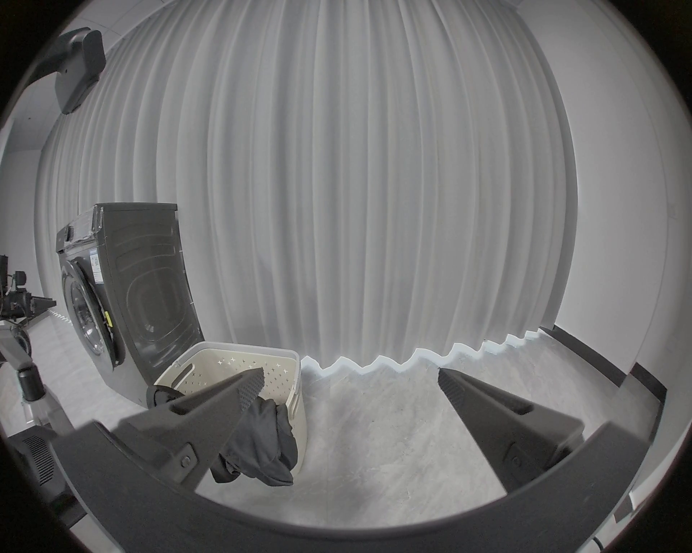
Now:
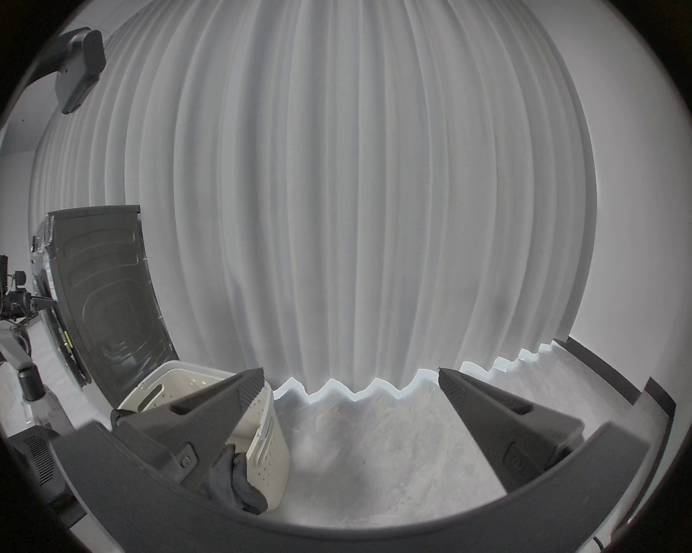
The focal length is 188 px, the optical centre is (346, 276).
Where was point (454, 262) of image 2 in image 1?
[442, 256]
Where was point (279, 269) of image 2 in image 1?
[303, 261]
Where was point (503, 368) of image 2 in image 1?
[492, 350]
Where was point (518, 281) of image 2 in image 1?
[498, 272]
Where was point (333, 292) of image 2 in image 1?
[346, 279]
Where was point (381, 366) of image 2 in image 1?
[384, 345]
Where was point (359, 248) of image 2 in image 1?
[367, 244]
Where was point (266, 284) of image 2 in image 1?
[292, 273]
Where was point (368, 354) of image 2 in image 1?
[374, 331]
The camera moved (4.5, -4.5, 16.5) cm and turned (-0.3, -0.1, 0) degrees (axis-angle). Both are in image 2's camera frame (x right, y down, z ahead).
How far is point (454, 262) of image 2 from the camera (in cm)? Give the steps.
Same point in image 1: (442, 256)
Lens distortion: too large to triangulate
Depth ≈ 59.9 cm
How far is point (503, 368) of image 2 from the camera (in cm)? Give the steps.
Same point in image 1: (492, 350)
Lens distortion: too large to triangulate
Depth ≈ 76.0 cm
